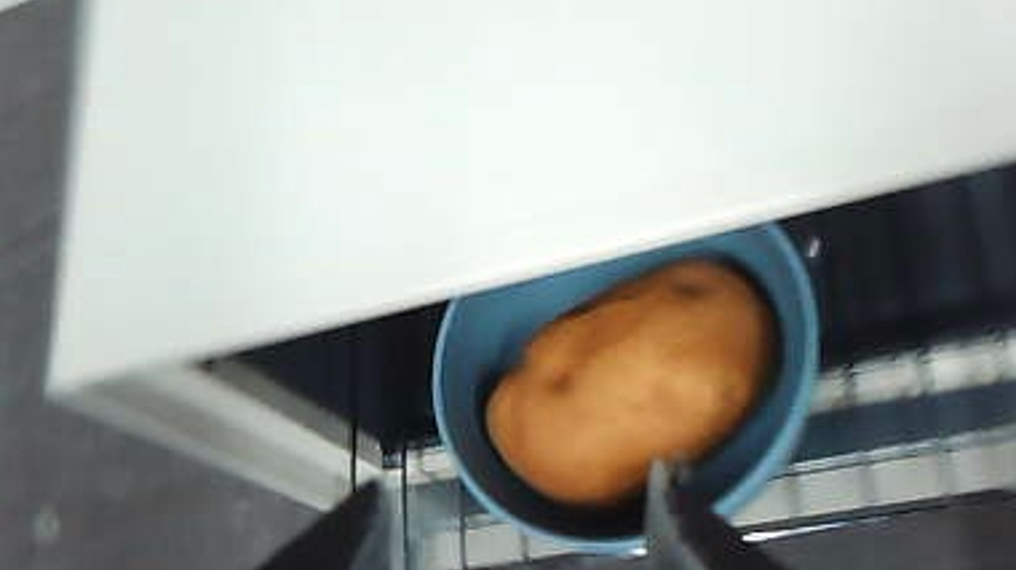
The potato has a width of 0.053 meters.
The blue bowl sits 0.379 meters from the camera.
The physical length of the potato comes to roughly 0.091 meters.
